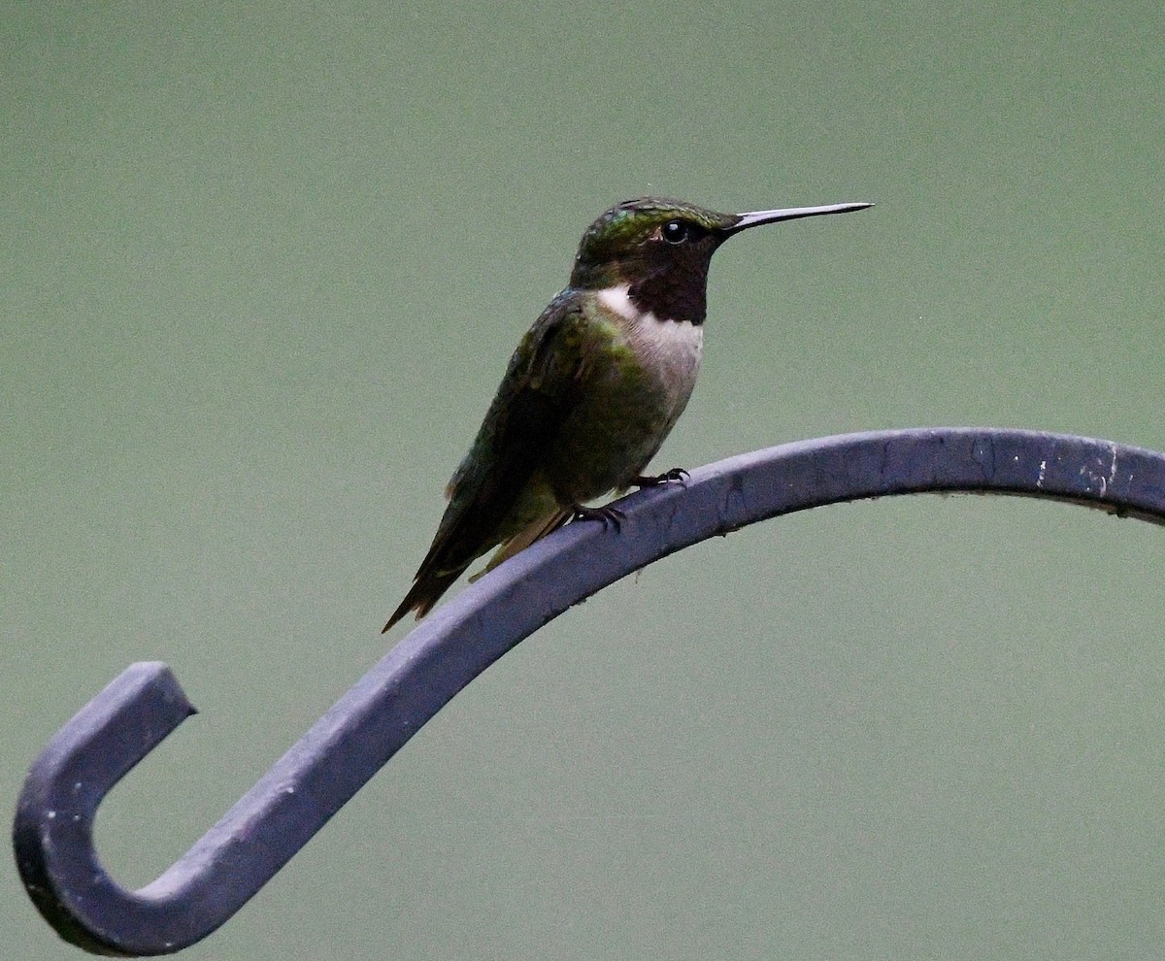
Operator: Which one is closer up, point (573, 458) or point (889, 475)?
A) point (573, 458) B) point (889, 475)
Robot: B) point (889, 475)
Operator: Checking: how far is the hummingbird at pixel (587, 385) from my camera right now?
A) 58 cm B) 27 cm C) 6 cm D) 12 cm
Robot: B) 27 cm
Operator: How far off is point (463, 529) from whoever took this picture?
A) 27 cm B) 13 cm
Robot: A) 27 cm
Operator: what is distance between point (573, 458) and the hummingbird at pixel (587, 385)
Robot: 1 cm
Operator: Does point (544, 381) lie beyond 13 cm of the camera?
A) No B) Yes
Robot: B) Yes
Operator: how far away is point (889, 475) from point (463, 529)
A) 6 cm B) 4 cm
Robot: A) 6 cm
